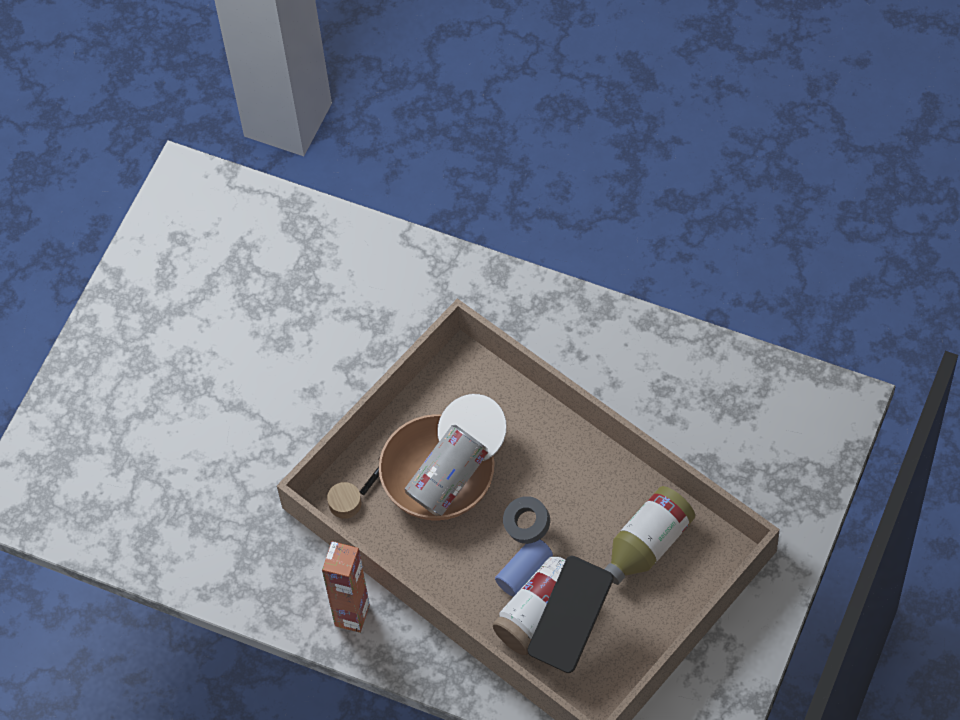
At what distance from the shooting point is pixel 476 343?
3.991 meters

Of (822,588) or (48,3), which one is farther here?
(48,3)

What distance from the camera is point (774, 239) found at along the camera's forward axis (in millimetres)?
4983

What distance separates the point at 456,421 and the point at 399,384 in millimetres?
127

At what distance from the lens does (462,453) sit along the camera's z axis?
12.383 ft

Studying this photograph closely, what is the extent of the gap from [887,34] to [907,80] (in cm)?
11.4

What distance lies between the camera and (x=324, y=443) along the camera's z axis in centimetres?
384.0

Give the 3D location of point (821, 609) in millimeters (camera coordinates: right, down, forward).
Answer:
(595, 434, 4618)

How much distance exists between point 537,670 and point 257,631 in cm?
40.5

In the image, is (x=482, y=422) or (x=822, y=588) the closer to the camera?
(x=482, y=422)

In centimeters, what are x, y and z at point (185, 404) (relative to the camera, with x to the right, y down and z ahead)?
(-44.0, 6.7, 396.6)

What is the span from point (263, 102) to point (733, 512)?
5.238 feet

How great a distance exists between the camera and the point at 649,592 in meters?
3.784

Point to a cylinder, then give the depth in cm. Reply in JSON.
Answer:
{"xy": [344, 500], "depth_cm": 384.9}

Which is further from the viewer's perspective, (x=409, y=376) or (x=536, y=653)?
(x=409, y=376)

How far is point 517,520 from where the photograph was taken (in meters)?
3.804

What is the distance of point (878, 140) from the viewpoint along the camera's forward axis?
16.664 feet

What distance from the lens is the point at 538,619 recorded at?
370.1 centimetres
